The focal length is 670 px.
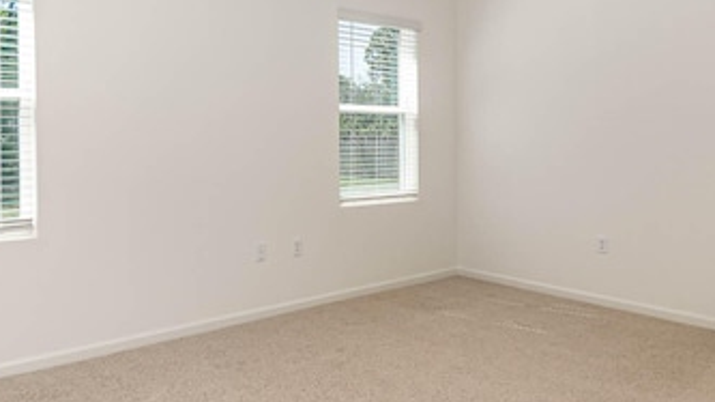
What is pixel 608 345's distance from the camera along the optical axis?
152 inches

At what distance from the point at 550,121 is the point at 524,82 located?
14.7 inches

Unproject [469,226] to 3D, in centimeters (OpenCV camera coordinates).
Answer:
(92, 21, 561)

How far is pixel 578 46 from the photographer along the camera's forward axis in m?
4.73

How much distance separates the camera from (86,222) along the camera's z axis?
354cm

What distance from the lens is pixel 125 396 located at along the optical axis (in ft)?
10.0

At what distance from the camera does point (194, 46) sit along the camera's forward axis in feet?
12.9

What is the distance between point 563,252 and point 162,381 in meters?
3.00

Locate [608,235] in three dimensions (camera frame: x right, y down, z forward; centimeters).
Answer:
(172, 23, 468)

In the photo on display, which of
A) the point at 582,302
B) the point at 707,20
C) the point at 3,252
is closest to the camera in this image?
the point at 3,252

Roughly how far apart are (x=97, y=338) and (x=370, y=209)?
214cm

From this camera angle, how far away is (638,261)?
4534 mm

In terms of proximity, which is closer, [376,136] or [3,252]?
[3,252]

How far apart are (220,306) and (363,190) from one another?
1.46m

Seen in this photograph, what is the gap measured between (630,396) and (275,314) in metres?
2.22

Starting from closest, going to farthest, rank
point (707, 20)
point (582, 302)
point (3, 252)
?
1. point (3, 252)
2. point (707, 20)
3. point (582, 302)

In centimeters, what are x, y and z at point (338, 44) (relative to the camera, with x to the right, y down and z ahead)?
(-14, -112, 475)

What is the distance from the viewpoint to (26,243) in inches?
132

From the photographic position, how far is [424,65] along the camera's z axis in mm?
5350

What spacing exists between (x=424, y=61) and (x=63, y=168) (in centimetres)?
295

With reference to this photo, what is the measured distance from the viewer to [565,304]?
4.77 metres

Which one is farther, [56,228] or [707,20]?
[707,20]

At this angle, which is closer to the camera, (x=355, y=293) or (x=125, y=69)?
(x=125, y=69)
